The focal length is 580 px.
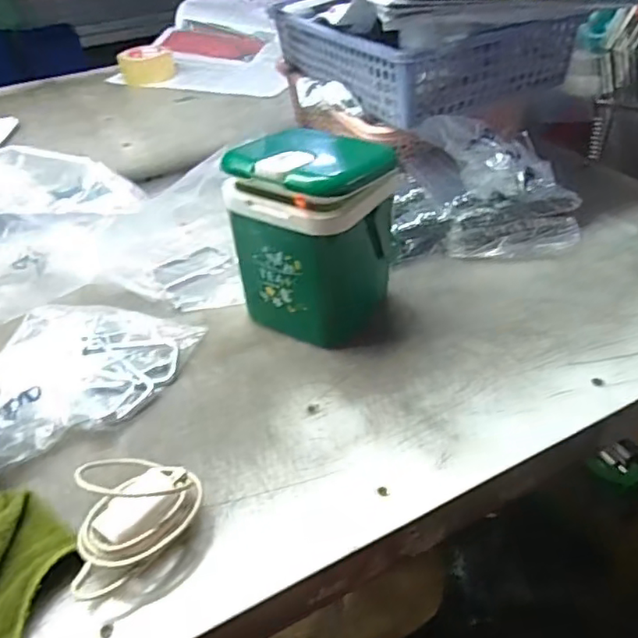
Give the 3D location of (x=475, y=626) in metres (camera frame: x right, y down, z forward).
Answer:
(0.303, 0.596, 1.126)

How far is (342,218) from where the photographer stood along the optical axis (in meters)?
0.440

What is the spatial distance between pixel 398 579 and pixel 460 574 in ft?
0.902

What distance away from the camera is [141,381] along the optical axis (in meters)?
0.491

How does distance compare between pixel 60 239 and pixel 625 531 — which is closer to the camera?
pixel 60 239

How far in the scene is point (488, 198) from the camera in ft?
2.001

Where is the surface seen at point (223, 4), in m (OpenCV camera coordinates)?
(-0.227, -0.747, 1.380)

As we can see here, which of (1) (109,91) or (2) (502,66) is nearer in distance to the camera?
(2) (502,66)

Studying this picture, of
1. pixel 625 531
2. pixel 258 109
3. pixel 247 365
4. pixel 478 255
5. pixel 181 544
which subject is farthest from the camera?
pixel 258 109

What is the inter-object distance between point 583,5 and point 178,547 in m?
0.589

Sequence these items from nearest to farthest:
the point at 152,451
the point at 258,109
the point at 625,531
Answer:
the point at 152,451 < the point at 625,531 < the point at 258,109

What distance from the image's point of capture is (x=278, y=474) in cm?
41.6

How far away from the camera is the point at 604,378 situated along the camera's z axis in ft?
1.532

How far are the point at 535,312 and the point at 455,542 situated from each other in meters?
0.807

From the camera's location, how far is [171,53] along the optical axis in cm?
116.5

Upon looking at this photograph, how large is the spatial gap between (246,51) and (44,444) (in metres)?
1.002

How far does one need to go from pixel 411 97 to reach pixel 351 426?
0.362 m

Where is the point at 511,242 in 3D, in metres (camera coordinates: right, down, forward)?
(0.204, -0.081, 0.616)

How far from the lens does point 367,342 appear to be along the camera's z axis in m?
0.517

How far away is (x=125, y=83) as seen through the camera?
115.8cm

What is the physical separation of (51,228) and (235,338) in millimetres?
201

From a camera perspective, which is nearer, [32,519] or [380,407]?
[32,519]

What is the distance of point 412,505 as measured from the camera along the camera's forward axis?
0.392 metres
